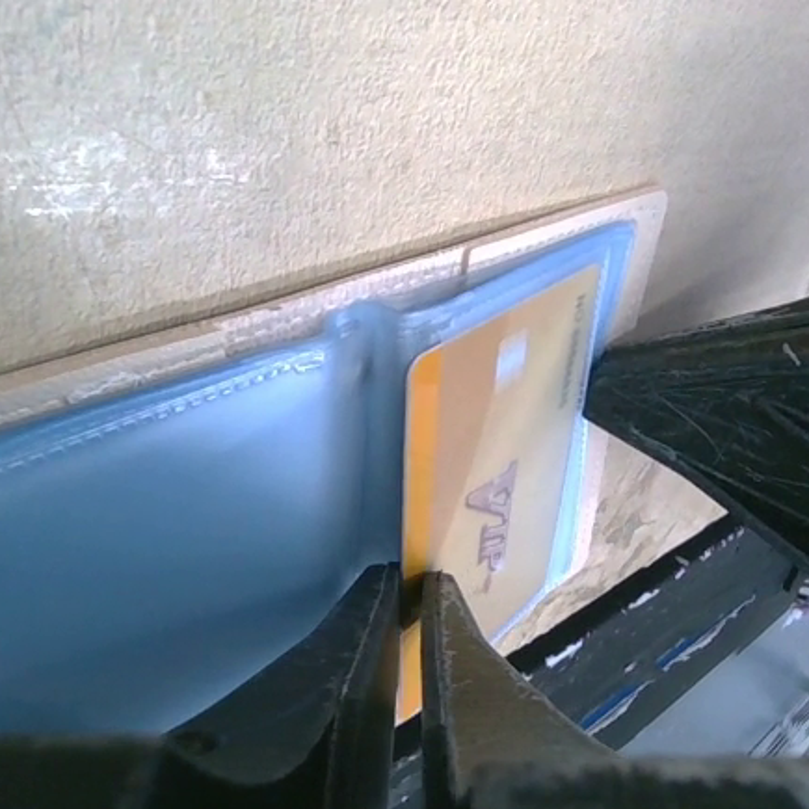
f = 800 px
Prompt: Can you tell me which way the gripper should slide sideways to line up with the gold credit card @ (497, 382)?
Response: Right.

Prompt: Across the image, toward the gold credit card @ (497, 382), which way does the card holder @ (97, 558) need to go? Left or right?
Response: Right.

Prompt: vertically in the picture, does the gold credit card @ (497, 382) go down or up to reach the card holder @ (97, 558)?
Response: Down.

